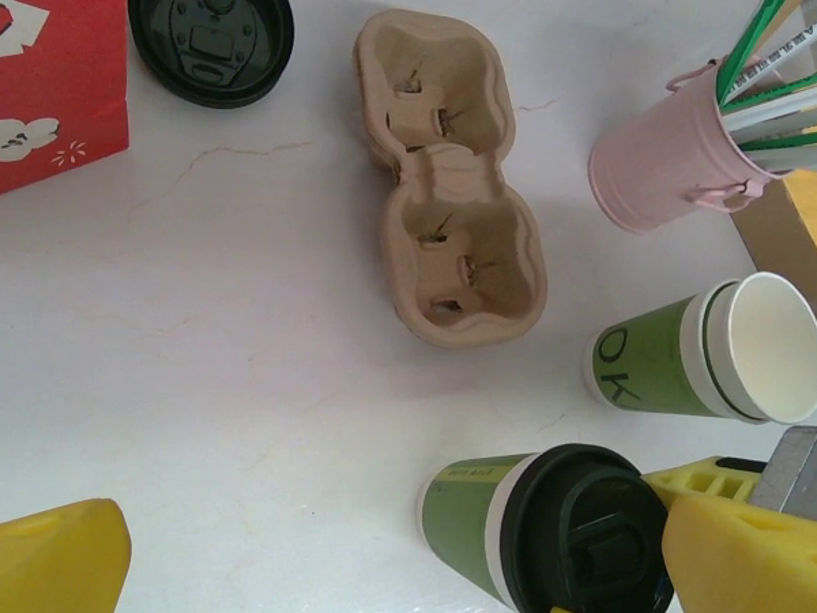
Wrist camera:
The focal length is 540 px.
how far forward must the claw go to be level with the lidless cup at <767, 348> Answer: Approx. 8.5in.
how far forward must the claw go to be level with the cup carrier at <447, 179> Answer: Approx. 10.3in.
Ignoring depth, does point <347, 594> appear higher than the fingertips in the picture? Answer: Nope.
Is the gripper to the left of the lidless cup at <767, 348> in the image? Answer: yep
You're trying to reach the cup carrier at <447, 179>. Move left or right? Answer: The answer is right.
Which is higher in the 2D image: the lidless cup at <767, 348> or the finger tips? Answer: In the 2D image, the lidless cup at <767, 348> appears higher than the finger tips.
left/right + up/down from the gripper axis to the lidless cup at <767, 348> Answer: Shift 8.9in to the right and 3.1in down.
